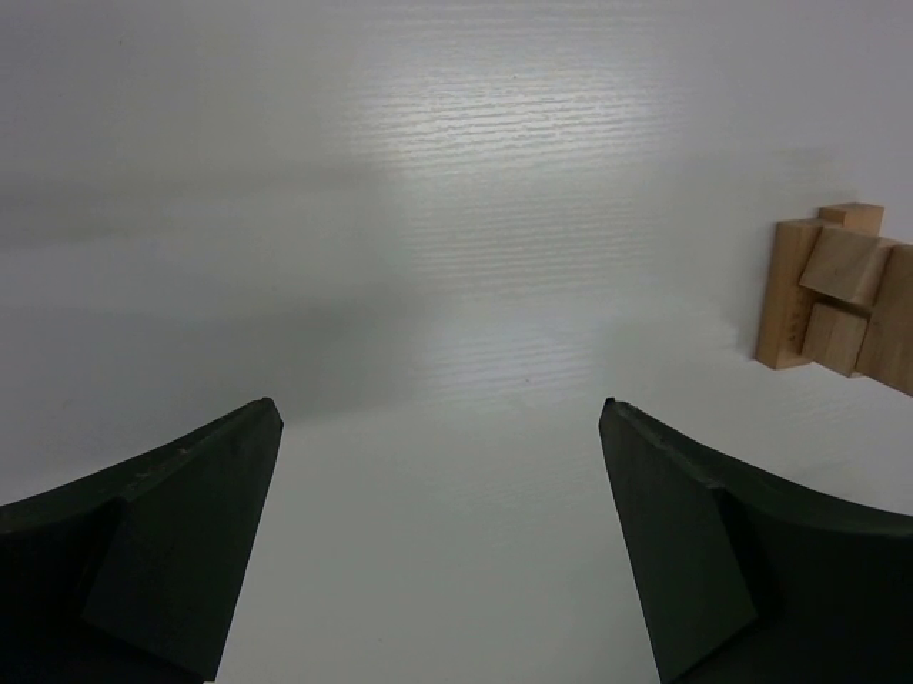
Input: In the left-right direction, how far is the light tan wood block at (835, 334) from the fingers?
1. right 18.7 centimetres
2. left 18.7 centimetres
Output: 1.
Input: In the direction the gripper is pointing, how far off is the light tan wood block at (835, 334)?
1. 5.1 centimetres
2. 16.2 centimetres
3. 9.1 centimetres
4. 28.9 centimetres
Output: 3.
